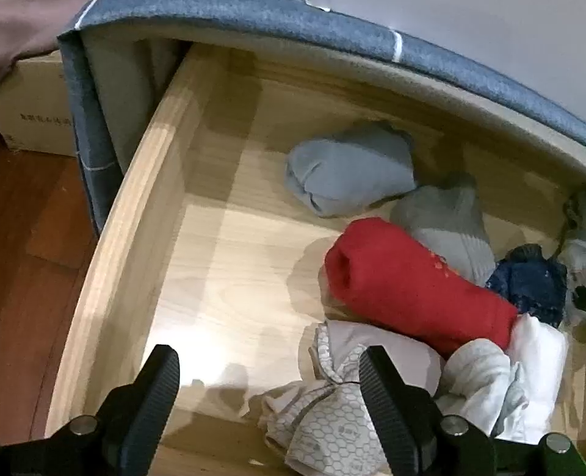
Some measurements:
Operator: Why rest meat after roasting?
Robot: Resting lets the juices settle back through the meat, so less runs out when it is cut.
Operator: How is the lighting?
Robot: The scene is lit well enough to see clearly, with soft shadows inside the drawer.
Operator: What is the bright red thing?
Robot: A bundled piece of cloth, perhaps rolled socks
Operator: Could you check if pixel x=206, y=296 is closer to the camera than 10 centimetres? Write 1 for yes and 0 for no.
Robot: 0
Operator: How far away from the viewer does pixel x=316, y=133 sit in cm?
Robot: 29.0
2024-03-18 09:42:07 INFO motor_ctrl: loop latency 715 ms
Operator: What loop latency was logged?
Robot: The logged loop latency was 715 ms.
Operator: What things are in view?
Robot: A wooden drawer holding rolled or bundled cloth items in grey, red, navy and white, with dark gripper fingers at the bottom edge and blue fabric above.
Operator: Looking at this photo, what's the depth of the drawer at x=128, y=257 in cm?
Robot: 15.3
